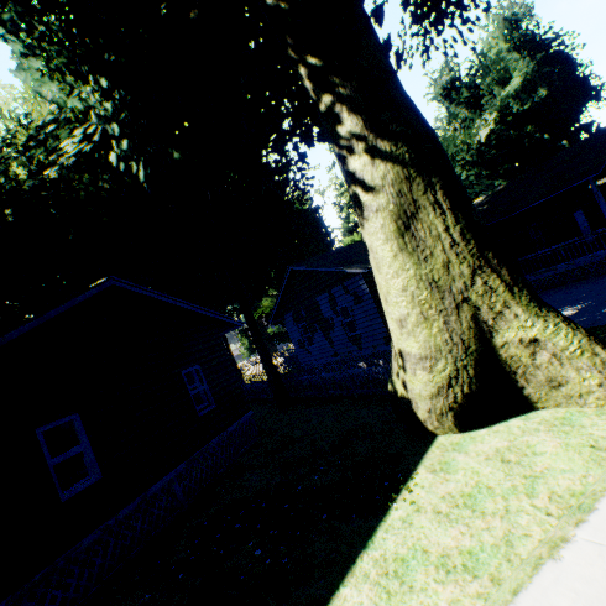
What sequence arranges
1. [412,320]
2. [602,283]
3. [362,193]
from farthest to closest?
[602,283] > [362,193] > [412,320]

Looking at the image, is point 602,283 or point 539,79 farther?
point 539,79

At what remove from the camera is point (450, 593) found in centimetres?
437

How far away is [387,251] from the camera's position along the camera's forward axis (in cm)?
894

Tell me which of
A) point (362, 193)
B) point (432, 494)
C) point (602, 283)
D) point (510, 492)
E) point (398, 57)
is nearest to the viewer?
point (510, 492)

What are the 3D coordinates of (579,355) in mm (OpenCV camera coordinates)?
(4915, 918, 6955)

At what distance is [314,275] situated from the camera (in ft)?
68.5

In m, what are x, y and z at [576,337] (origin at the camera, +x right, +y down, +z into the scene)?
(4.95, 0.60, 7.07)

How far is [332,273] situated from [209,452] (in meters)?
10.0

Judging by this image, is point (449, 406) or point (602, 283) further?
point (602, 283)

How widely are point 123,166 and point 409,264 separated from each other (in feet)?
29.7

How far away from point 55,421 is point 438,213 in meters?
9.47

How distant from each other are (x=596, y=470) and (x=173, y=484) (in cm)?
981

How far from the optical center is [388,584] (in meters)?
4.91

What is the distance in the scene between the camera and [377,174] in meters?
8.90

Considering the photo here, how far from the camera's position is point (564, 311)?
14.7m

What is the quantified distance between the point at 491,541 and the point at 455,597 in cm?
93

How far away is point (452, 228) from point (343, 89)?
408cm

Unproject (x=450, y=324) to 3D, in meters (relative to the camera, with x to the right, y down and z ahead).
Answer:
(3.09, 0.43, 8.22)

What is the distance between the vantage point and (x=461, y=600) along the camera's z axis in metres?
4.21

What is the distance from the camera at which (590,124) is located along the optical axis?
56025 millimetres

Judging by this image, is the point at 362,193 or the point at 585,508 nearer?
the point at 585,508

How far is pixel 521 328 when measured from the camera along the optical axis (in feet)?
24.9
